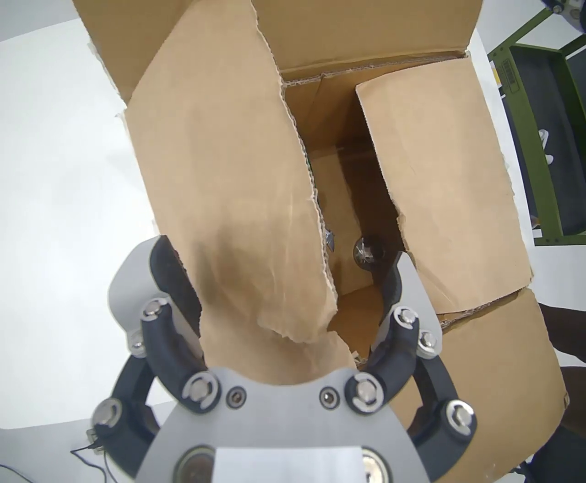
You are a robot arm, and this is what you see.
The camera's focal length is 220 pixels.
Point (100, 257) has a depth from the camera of 29.0 cm.
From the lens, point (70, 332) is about 27.9 cm away.
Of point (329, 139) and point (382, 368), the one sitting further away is point (329, 139).
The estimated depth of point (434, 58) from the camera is 18.9 cm.
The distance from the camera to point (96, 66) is 29.4 cm.
